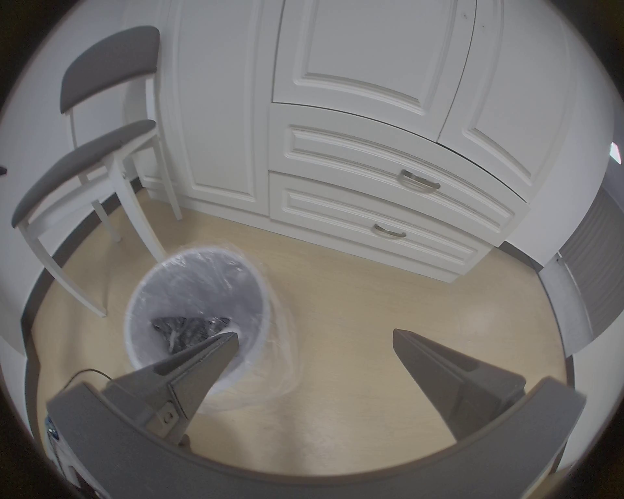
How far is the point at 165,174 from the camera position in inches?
18.52

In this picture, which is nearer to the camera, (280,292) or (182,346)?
(182,346)

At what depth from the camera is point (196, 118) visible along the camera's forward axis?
36.8 cm

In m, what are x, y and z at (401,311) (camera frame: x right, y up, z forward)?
(0.300, -0.205, 0.502)

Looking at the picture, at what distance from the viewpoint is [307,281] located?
536 millimetres

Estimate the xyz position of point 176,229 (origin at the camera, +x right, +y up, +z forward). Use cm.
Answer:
(-57.2, 8.5, 59.4)

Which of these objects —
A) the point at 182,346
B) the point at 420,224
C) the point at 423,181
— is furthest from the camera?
the point at 420,224

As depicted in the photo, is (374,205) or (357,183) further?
(374,205)

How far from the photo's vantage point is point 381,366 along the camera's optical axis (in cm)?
38.0

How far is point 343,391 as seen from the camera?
0.332m

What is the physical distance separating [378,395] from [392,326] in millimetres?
206

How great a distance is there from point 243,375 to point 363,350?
0.360m

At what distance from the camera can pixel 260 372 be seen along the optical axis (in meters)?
0.341

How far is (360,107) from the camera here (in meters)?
0.292

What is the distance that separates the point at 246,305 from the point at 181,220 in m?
0.656

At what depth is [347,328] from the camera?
449 millimetres

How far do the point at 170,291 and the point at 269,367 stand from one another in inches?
11.13

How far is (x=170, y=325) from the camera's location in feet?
0.751

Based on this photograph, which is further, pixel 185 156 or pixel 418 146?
pixel 185 156

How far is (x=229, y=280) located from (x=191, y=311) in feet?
0.379

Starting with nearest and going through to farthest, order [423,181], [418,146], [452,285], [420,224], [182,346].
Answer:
1. [182,346]
2. [418,146]
3. [423,181]
4. [420,224]
5. [452,285]

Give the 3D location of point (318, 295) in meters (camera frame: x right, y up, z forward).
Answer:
(0.020, -0.140, 0.508)

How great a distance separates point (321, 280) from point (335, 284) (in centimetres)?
4.7
